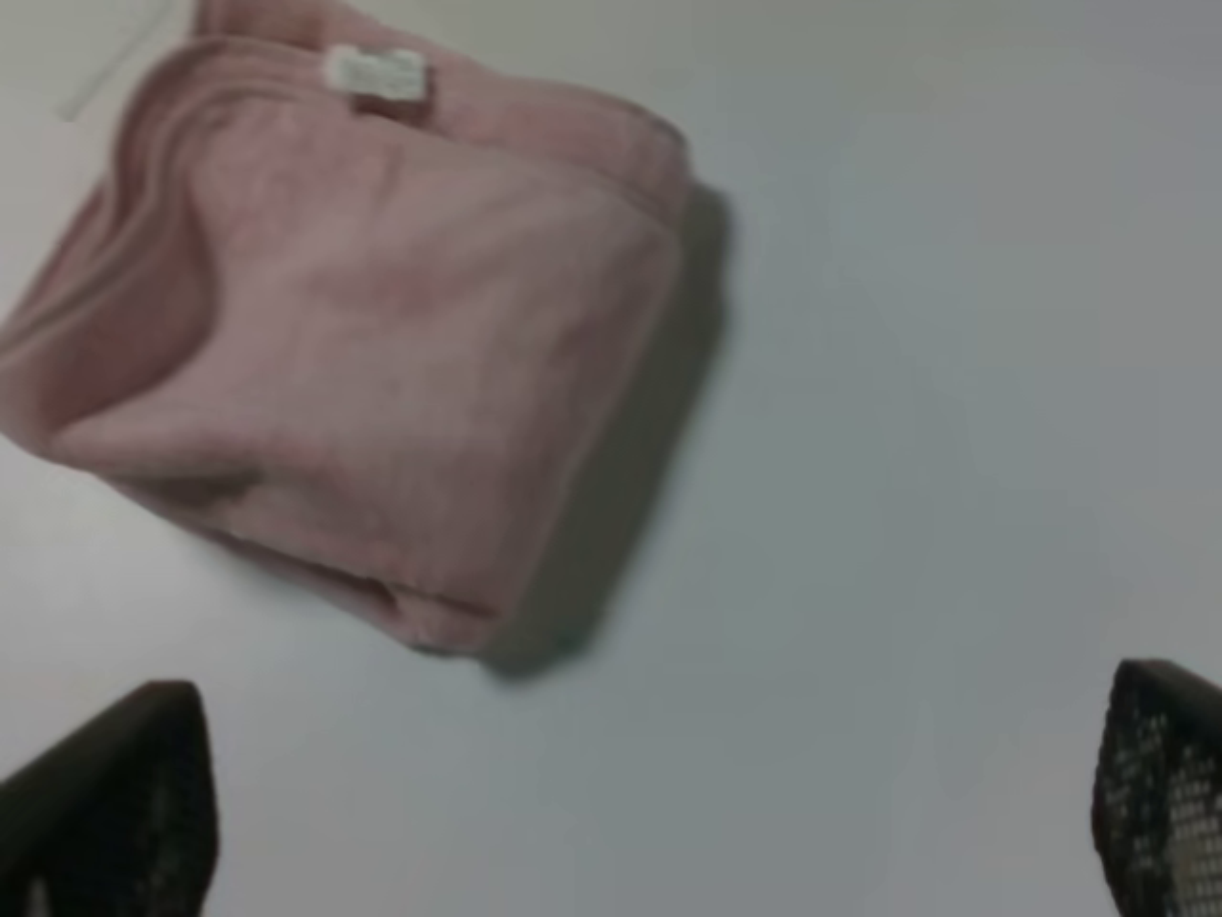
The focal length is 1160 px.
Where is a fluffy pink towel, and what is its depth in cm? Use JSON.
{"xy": [337, 325], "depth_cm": 34.9}
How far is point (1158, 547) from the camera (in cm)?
36.5
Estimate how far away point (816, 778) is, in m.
0.35
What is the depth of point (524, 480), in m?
0.34
